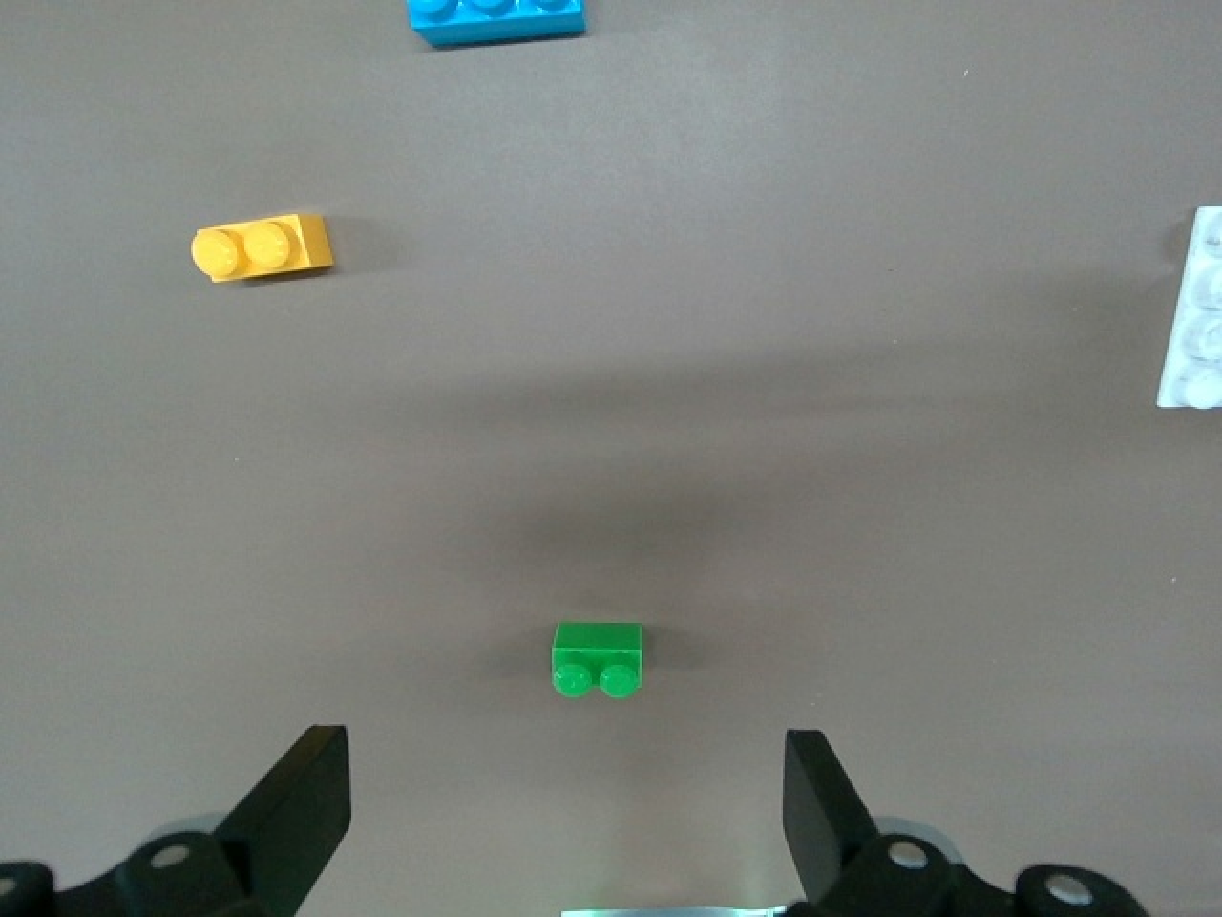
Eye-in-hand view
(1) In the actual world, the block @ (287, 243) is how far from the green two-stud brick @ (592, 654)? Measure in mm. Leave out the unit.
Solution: 326
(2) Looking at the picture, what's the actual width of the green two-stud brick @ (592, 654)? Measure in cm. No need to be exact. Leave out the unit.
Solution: 4
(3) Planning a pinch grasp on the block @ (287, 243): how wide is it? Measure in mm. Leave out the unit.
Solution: 31
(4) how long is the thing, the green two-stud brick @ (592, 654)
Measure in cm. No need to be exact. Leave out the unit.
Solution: 6
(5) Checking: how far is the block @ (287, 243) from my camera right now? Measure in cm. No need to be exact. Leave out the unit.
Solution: 44
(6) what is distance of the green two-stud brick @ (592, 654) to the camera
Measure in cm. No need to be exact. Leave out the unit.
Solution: 51
